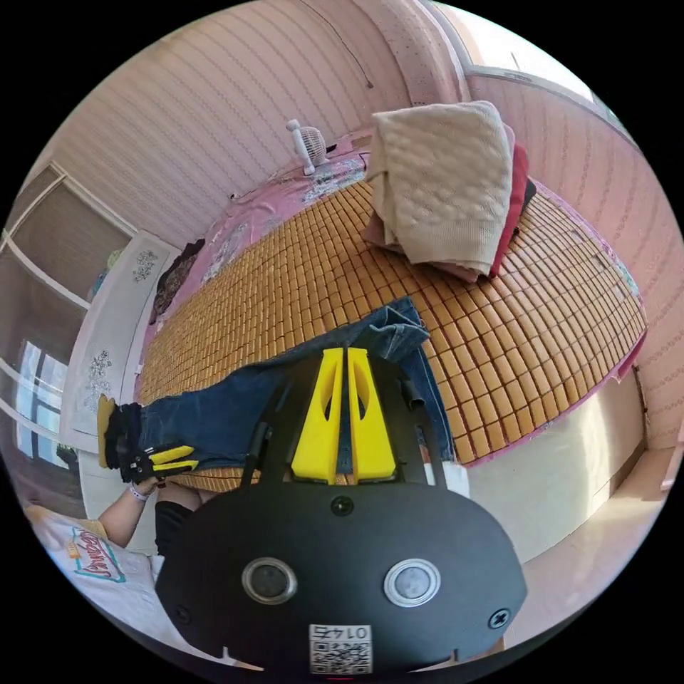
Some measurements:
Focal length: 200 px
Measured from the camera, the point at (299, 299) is 382 mm away.
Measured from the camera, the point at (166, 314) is 834 mm away.
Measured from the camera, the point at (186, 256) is 961 mm away.
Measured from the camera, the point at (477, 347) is 219 mm away.
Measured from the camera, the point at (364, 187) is 448 mm away.
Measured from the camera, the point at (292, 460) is 61 mm away.
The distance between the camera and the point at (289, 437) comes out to 67 mm.
